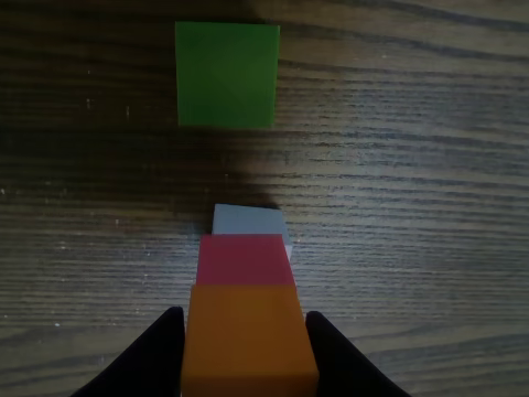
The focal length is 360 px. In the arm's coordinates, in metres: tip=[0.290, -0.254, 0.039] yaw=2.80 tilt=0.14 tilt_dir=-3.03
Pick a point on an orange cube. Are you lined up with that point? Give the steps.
Orange cube: at (248, 353)
Spot straight below the gripper: (232, 239)
Gap right in the picture: about 0.000 m
Gap up in the picture: about 0.015 m (as if seen from straight overhead; perspective puts the point's pixel below the landing spot)
Picture right, in the arm's axes = (cos(yaw), sin(yaw)) = (cos(2.80), sin(2.80)) = (-0.942, 0.335)
Picture up, in the arm's axes = (-sin(yaw), cos(yaw)) = (-0.335, -0.942)
Move = gap right * picture right + gap up * picture up = 0.000 * (-0.942, 0.335) + 0.015 * (-0.335, -0.942) = (-0.005, -0.014) m
Target = tip + move = (0.290, -0.254) + (-0.005, -0.014) = (0.285, -0.268) m
Distance to move = sqrt((-0.005)^2 + (-0.014)^2) = 0.015 m
Lined up (within 0.02 m)? 0.015 < 0.02, so yes
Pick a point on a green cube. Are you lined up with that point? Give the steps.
Green cube: at (226, 51)
Spot straight below the gripper: (232, 239)
Gap right in the picture: about -0.001 m
Gap up in the picture: about 0.070 m
Picture right, in the arm's axes = (cos(yaw), sin(yaw)) = (cos(2.80), sin(2.80)) = (-0.942, 0.335)
Picture up, in the arm's axes = (-sin(yaw), cos(yaw)) = (-0.335, -0.942)
Move = gap right * picture right + gap up * picture up = -0.001 * (-0.942, 0.335) + 0.070 * (-0.335, -0.942) = (-0.023, -0.066) m
Target = tip + move = (0.290, -0.254) + (-0.023, -0.066) = (0.267, -0.320) m
Distance to move = sqrt((-0.023)^2 + (-0.066)^2) = 0.070 m
Lined up (within 0.02 m)? 0.070 >= 0.02, so no
